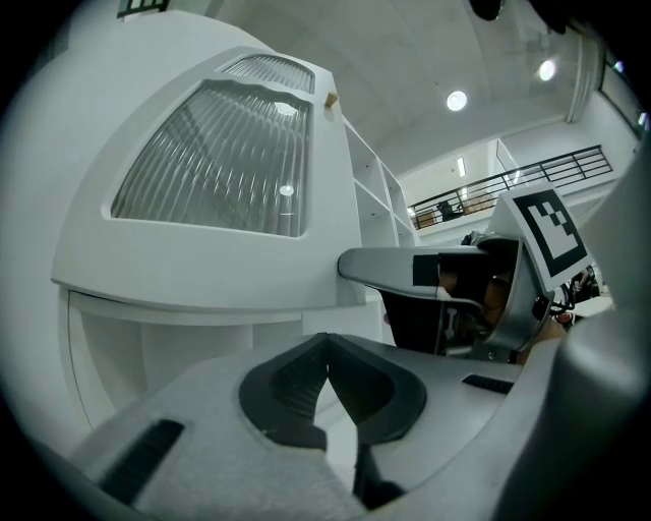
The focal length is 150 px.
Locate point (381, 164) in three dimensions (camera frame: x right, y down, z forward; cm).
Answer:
(27.6, -45.8, 65.5)

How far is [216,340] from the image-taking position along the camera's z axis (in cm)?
28.3

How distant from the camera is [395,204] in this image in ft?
2.681

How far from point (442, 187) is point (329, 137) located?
5.822 m

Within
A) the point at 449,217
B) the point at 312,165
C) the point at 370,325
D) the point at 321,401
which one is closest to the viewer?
the point at 312,165

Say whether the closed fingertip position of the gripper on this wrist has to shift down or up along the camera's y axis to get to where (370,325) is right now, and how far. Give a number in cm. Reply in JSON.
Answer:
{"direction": "down", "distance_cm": 28.7}

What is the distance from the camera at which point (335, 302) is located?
0.136 metres

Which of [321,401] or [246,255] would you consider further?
[321,401]

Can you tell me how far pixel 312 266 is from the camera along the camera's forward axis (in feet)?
0.436

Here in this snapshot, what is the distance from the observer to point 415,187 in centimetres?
439.7

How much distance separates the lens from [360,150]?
59.2 centimetres

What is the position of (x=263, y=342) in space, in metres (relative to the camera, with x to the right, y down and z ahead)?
(-0.129, 0.178, 0.288)

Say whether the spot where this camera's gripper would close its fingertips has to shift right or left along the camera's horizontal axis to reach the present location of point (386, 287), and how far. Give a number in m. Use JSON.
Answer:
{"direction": "right", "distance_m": 0.032}

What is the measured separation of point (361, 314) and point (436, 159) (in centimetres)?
540.8

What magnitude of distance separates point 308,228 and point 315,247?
0.019 meters

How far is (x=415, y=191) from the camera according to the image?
4.474 metres

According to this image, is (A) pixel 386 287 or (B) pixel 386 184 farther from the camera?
(B) pixel 386 184

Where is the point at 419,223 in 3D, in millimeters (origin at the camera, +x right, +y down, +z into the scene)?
(2727, -1012, 3978)

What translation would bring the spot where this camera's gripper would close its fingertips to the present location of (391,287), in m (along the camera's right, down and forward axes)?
(0.034, -0.035, -0.017)

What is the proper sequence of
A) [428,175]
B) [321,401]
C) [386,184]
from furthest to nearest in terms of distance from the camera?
[428,175]
[386,184]
[321,401]

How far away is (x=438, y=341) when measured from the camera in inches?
4.43

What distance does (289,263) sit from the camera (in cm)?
12.4

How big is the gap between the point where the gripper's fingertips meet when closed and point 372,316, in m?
0.737

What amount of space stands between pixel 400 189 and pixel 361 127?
14.323 ft

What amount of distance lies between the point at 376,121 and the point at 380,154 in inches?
39.08

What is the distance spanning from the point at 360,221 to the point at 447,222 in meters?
3.880

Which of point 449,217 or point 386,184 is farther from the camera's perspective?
point 449,217
